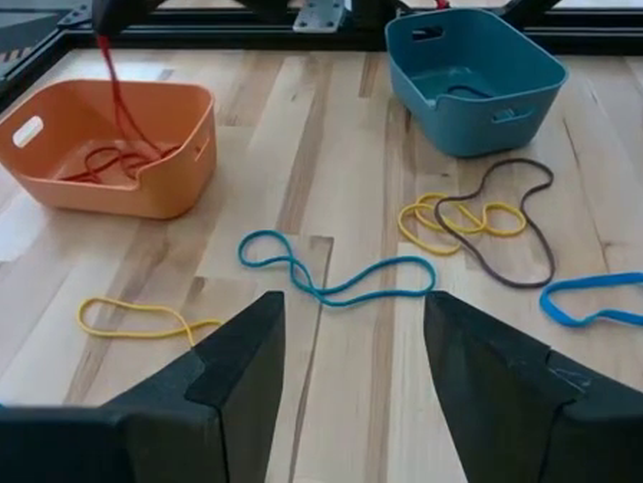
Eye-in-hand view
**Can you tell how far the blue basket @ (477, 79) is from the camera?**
0.447 m

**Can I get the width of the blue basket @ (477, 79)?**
0.130 m

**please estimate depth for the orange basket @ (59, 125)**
0.387 m

